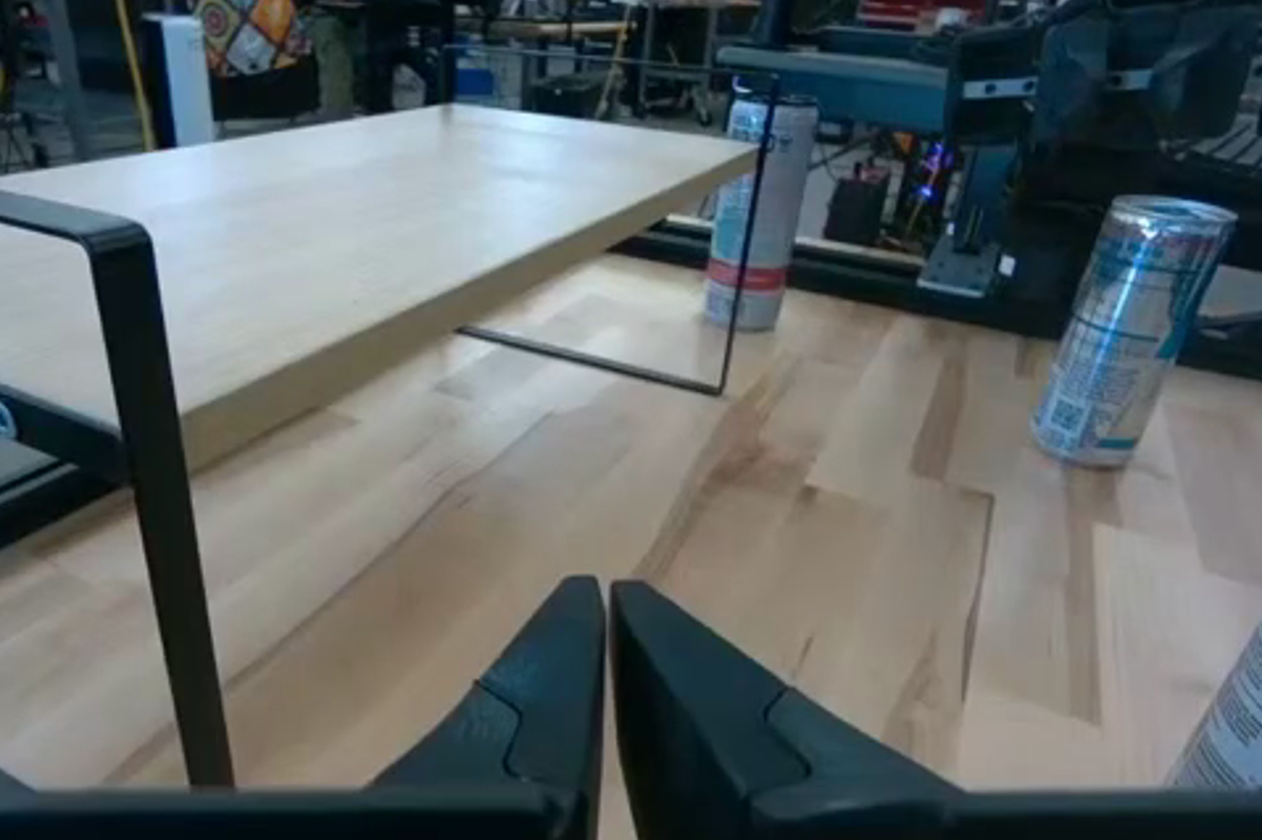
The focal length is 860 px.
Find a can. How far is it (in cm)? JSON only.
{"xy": [1163, 238], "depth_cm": 40.3}
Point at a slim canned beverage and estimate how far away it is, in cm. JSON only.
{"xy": [789, 193], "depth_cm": 57.4}
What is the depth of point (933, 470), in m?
0.450
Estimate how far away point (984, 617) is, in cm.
34.7
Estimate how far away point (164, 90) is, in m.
2.453
